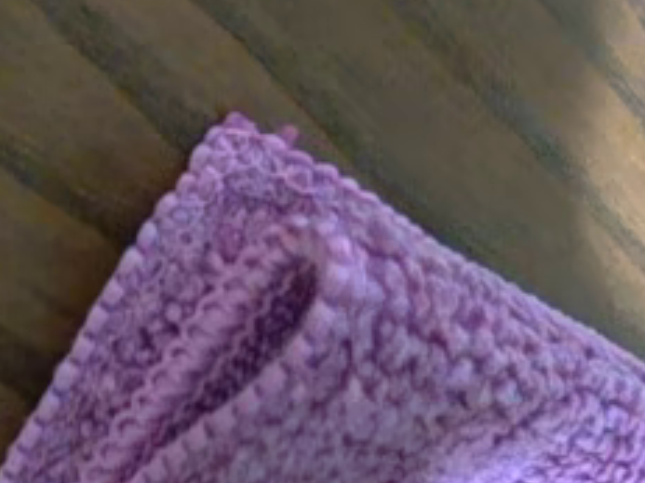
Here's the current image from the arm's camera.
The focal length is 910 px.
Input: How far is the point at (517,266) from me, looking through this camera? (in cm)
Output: Approximately 12.0 centimetres.
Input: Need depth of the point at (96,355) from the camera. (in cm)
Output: Approximately 8.2 centimetres.
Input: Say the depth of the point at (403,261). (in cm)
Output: Approximately 9.7 centimetres.
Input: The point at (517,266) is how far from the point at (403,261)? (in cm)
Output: Approximately 2.8 centimetres.
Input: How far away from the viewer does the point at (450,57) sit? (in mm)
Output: Approximately 100 millimetres.
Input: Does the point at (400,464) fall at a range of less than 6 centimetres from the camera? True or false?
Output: False.
